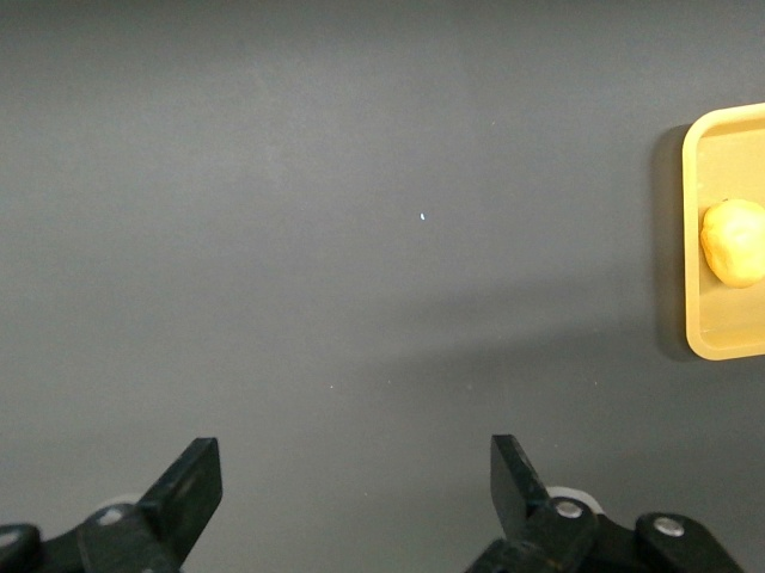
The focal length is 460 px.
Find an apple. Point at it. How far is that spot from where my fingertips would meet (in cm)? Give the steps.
Where the fingertips would meet: at (357, 466), depth ~ 16.4 cm
Apple: at (734, 223), depth ~ 46.2 cm
Forward = object depth - fingertip depth = 46.2 - 16.4 = 29.8 cm
Right of the fingertips ~ 36.1 cm
Down from the fingertips ~ -13.1 cm
Total distance = sqrt(forward**2 + right**2 + down**2) = sqrt(29.8**2 + 36.1**2 + (-13.1)**2) = 48.6 cm
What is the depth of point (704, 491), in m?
0.568
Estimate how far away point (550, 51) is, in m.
0.469
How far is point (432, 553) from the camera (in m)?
0.584
